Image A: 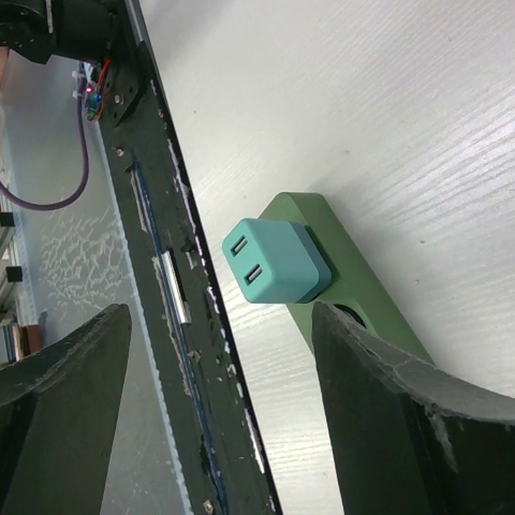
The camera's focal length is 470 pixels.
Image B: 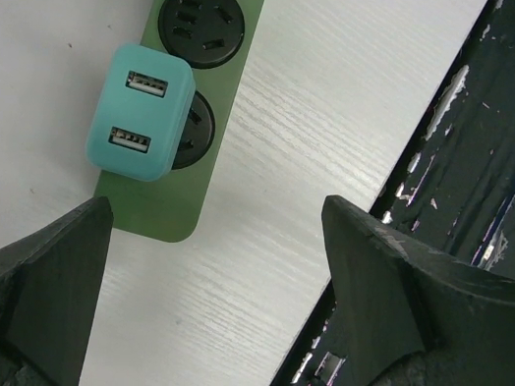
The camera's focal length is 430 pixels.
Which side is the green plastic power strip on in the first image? right
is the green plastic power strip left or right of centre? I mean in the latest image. left
